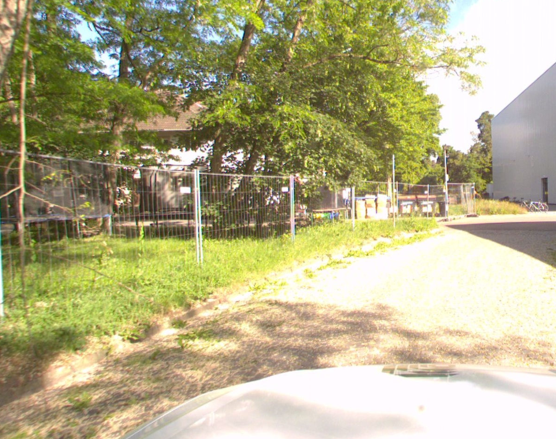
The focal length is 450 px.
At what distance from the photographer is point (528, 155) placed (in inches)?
1942

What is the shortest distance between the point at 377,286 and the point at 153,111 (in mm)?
7804

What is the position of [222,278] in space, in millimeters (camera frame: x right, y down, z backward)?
(-789, 938, -7960)

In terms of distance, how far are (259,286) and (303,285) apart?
2.84 feet

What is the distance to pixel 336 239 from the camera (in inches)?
483

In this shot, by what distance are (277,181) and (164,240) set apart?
14.8 ft

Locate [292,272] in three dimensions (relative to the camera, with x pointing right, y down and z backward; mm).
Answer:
(374, 1078, -9649)

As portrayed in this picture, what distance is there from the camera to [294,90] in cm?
1335

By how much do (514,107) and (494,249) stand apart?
55.1m

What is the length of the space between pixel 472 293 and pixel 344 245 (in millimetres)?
6418

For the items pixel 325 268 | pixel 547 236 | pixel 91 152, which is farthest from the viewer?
pixel 547 236

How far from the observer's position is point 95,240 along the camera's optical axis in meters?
17.1

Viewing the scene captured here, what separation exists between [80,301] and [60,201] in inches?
97.5

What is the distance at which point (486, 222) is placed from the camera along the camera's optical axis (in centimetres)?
2020

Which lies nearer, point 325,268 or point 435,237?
point 325,268

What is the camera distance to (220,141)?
14.4m

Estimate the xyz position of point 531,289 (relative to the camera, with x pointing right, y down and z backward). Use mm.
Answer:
(3818, 1102, -6208)

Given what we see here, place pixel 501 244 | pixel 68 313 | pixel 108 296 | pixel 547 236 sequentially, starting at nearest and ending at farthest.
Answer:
1. pixel 68 313
2. pixel 108 296
3. pixel 501 244
4. pixel 547 236

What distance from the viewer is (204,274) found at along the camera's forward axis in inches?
312

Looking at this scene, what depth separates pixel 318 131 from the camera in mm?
12302

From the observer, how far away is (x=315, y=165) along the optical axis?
39.7 ft

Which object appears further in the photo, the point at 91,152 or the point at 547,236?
the point at 547,236
